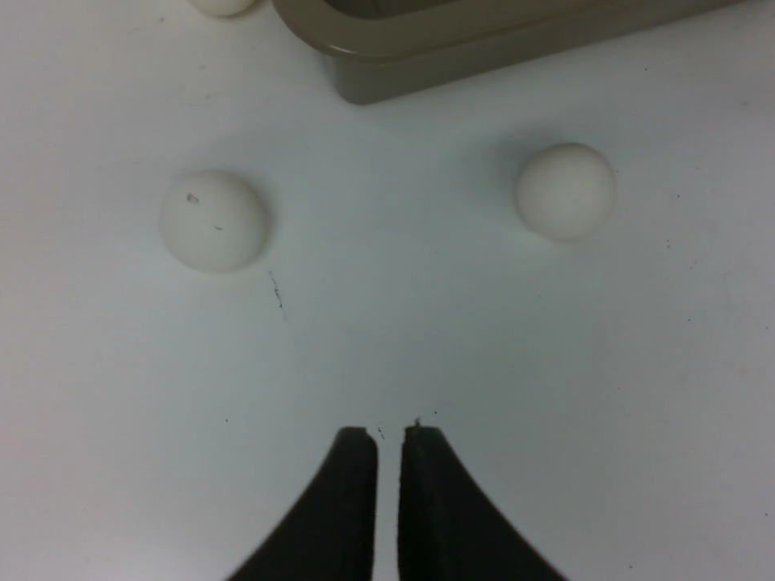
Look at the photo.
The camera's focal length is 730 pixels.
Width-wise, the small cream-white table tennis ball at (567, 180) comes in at 39 millimeters.
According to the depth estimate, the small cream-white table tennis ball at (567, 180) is 290 millimeters from the camera.
